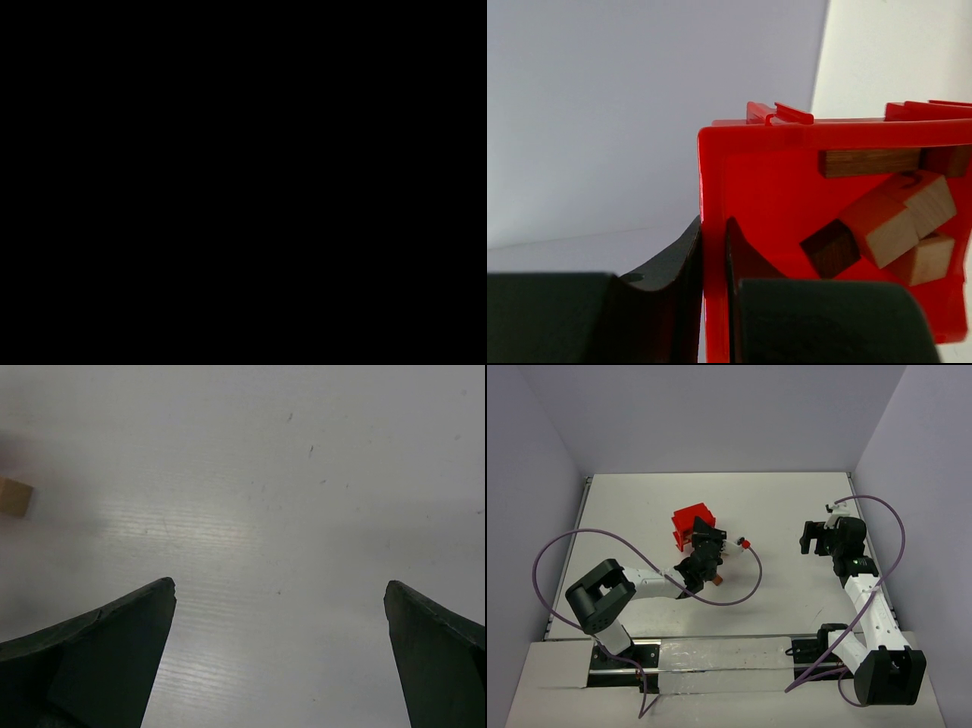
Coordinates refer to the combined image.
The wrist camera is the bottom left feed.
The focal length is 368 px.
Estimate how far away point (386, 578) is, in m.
0.292
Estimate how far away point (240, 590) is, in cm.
30.4
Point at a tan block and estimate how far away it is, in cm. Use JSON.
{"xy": [6, 496], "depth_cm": 30.8}
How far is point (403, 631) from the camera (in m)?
0.124
